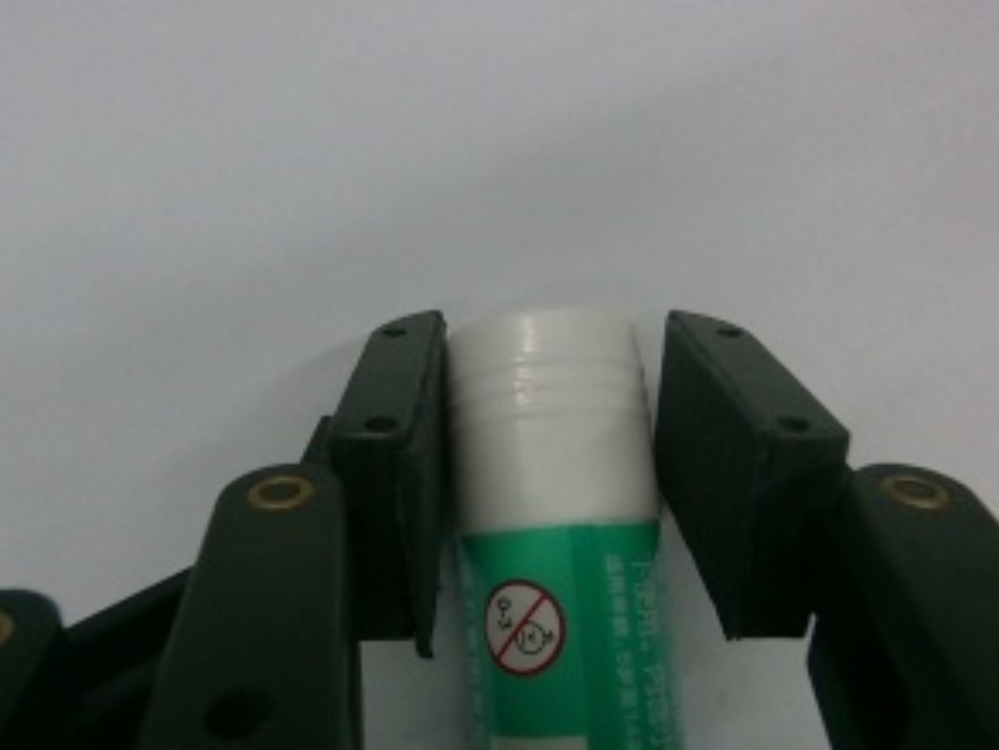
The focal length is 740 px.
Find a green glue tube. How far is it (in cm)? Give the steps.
Position in the image: (571, 673)
Endpoints: (461, 574), (654, 560)
Size in the image = √((654 - 461)² + (574 - 560)²) = 194 px
Physical size ≈ 2.2 cm
Depth = focal length × physical size / size in the image = 740 × 2.2 / 194 = 8.4 cm
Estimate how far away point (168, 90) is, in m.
0.122
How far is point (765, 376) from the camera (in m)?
0.077
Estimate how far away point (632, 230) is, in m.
0.116
